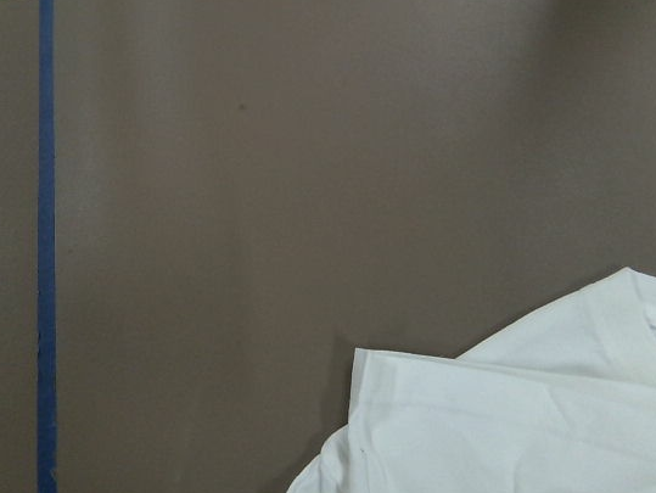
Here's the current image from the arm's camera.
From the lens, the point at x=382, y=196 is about 13 in away.
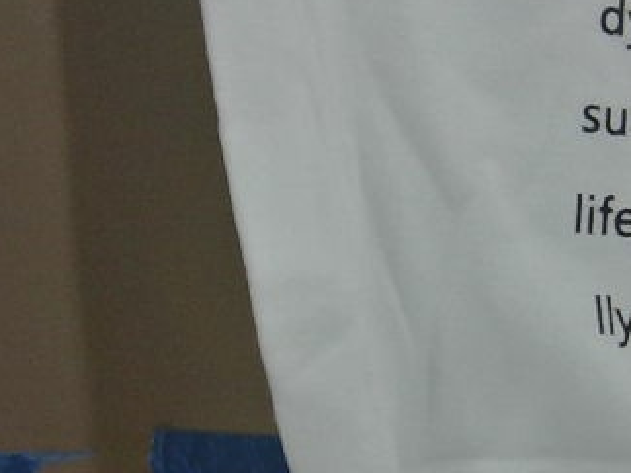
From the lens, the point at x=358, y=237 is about 7 in away.
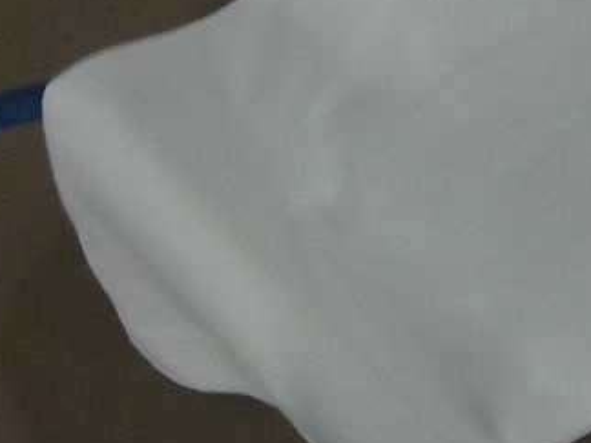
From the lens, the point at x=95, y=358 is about 9 in away.
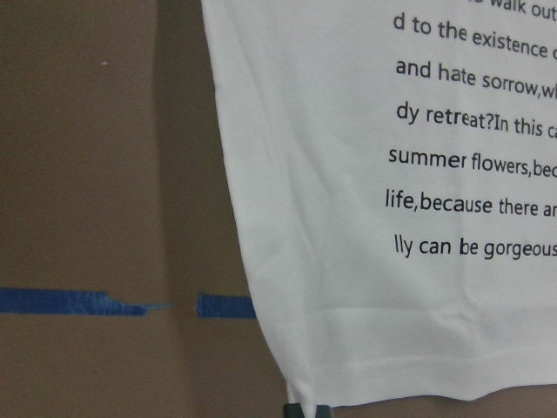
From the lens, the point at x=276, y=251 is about 6 in away.
